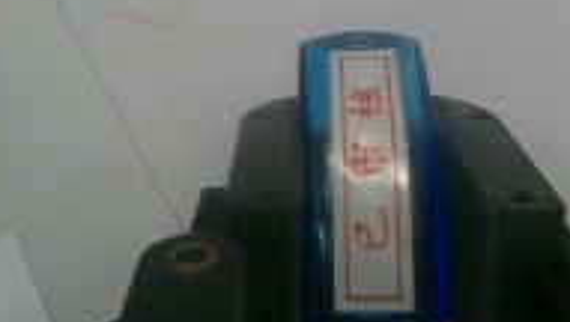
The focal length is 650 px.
(1) How much farther from the camera is pixel (144, 108) than pixel (311, 177)?
Solution: approx. 8.0 cm
(2) How much farther from the camera is pixel (556, 19) than the blue stamp at (371, 195)?
Solution: approx. 8.2 cm
(3) How much farther from the camera is pixel (446, 28) than pixel (287, 111)?
Solution: approx. 6.9 cm
(4) Give me the range from the camera to pixel (168, 117).
Solution: approx. 16.8 cm
(5) From this vantage point, how far off is pixel (470, 31)?
Solution: approx. 17.1 cm
(6) If I drew a straight line from the blue stamp at (371, 195) to pixel (168, 117), how long would it be?
Solution: approx. 9.2 cm
